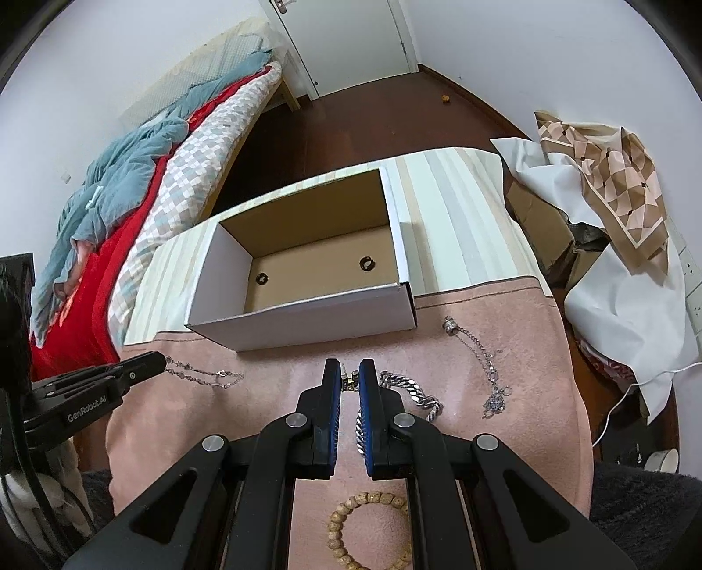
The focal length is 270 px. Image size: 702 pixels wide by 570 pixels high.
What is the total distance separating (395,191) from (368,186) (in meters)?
0.078

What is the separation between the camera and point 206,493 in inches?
1.68

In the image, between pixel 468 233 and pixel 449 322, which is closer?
pixel 449 322

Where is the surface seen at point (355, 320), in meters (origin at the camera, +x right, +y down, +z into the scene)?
(0.004, 0.016, 0.194)

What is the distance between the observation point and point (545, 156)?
53.5 cm

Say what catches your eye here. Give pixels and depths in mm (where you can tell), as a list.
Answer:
- open white cardboard box (307, 315): 184 mm
- chunky silver curb-link bracelet (413, 390)
- thin silver chain necklace (206, 375)

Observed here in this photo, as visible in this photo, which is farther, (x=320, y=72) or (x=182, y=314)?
(x=320, y=72)

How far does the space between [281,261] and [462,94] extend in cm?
164.3

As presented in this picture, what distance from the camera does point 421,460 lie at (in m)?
0.057

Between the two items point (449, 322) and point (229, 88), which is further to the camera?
point (229, 88)

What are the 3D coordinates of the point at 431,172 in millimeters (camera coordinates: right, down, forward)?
(101, -153, 293)

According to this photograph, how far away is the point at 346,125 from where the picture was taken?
134.5 cm

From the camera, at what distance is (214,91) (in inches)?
47.70

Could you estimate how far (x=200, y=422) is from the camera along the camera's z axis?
0.757ft

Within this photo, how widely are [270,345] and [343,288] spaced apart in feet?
0.281

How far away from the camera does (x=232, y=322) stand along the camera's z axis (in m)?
0.189

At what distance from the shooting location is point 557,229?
473 mm

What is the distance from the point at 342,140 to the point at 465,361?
1.395 meters
